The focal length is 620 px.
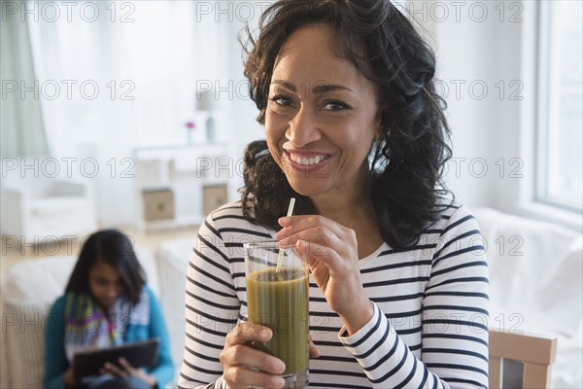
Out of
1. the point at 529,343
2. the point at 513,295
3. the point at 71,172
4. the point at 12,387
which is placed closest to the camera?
the point at 529,343

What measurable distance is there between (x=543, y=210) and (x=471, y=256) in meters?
2.16

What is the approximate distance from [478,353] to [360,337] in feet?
0.96

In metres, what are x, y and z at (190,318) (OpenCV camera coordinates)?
(-0.20, 0.25, 1.25)

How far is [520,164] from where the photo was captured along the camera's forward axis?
3.33m

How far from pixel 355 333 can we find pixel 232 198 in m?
5.77

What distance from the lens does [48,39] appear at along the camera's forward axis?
672 cm

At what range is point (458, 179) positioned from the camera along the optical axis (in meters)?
3.46

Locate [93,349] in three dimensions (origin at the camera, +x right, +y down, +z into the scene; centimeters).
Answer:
(-65, 51, 206)

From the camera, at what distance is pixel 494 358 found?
49.7 inches

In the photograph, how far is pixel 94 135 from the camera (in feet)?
23.1

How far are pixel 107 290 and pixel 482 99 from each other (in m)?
2.23

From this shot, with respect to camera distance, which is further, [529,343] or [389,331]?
[529,343]

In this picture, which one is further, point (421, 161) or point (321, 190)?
point (421, 161)

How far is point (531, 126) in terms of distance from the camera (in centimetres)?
333

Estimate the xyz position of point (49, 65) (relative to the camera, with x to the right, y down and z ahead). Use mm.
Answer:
(-2623, -1393, 6750)

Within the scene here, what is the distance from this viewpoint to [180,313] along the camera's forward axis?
108 inches

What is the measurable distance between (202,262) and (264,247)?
0.35 meters

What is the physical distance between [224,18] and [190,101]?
1.01m

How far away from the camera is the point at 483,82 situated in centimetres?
338

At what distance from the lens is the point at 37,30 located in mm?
6688

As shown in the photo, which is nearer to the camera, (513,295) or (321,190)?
(321,190)

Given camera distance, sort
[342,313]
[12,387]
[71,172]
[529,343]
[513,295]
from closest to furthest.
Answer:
[342,313]
[529,343]
[12,387]
[513,295]
[71,172]
